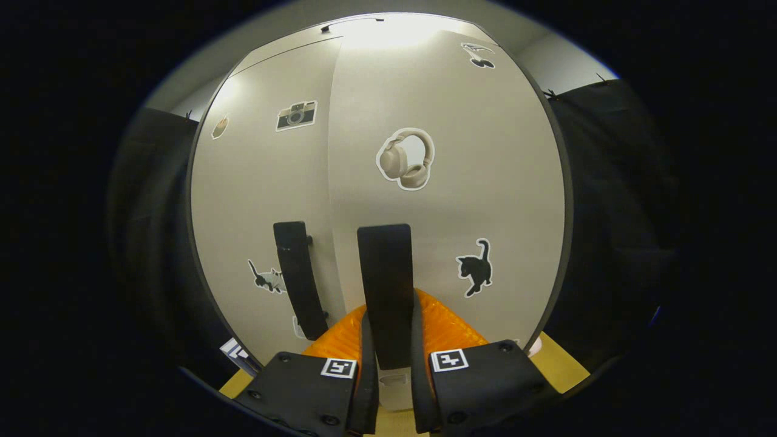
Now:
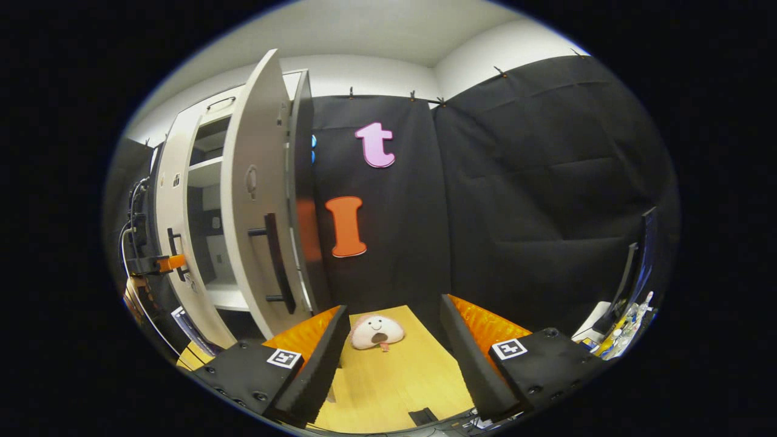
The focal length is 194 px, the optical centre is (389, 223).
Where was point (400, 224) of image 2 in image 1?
hidden
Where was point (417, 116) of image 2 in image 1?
hidden
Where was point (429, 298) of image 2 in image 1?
hidden
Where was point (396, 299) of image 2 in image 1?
hidden
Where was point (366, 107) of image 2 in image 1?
hidden
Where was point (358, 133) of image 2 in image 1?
hidden
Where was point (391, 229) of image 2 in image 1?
hidden
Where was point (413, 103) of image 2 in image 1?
hidden
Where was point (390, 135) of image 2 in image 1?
hidden
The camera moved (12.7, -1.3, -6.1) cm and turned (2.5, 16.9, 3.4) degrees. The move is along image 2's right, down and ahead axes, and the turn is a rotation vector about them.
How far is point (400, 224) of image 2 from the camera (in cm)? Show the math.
Match in image 1: hidden, so can't triangulate
Estimated depth ~ 107.3 cm
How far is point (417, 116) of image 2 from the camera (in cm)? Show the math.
Match in image 1: hidden, so can't triangulate
Estimated depth ~ 108.2 cm
